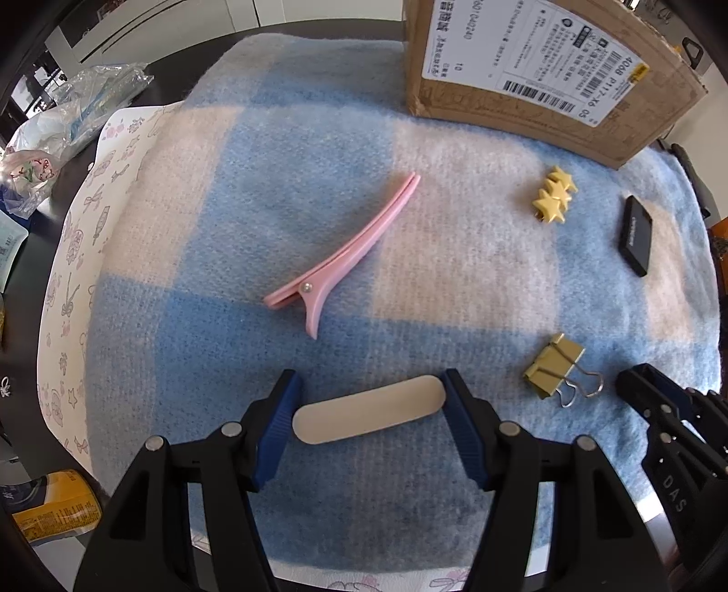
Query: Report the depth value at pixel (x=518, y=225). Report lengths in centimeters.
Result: Estimated at 13.5 centimeters.
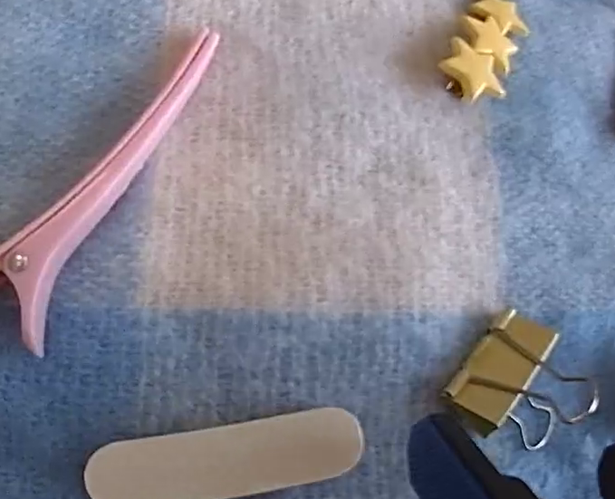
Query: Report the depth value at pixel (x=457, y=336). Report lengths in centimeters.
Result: Estimated at 14.5 centimeters.
